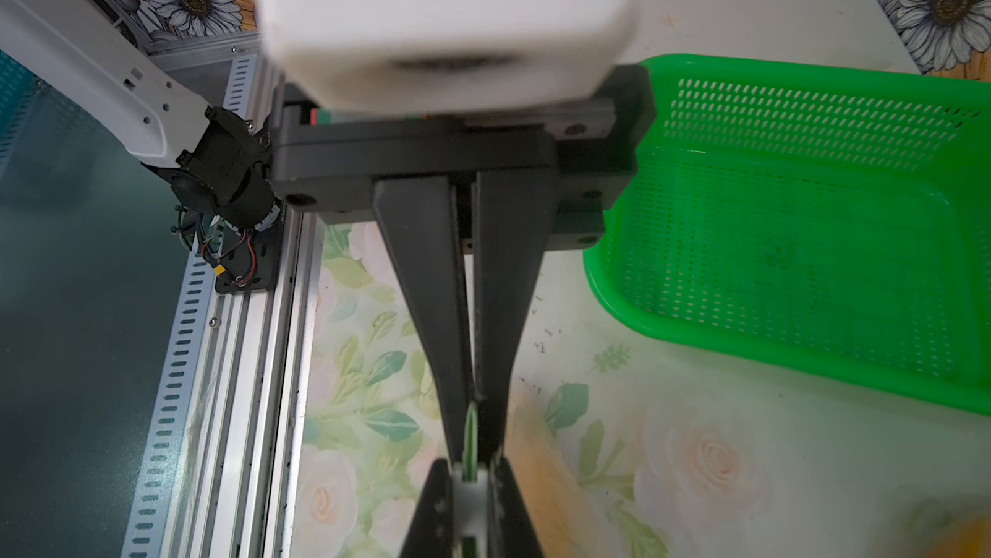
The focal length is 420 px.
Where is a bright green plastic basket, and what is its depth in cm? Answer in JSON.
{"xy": [839, 224], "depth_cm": 40.5}
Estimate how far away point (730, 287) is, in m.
0.397
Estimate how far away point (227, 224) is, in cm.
47.8
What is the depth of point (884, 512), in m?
0.324
